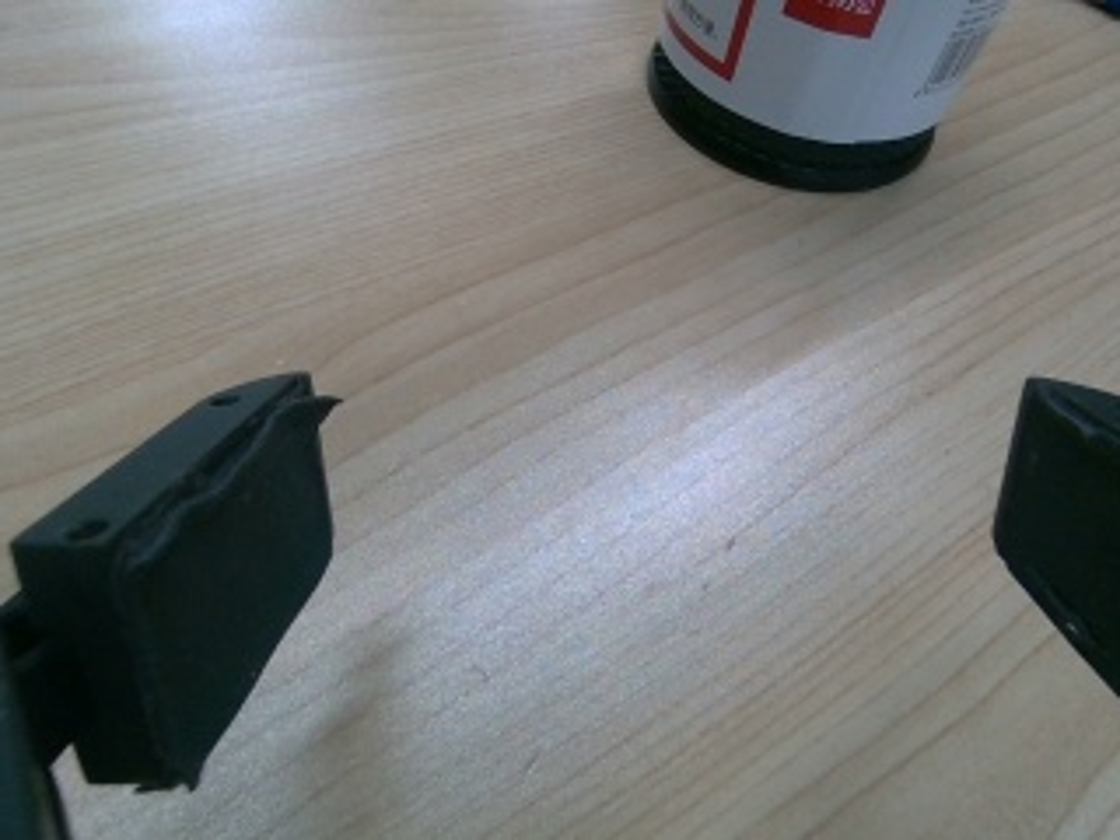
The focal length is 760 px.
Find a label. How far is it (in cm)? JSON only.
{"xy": [841, 71], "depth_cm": 16.8}
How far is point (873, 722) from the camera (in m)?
0.124
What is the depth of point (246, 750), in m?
0.110
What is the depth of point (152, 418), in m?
0.137
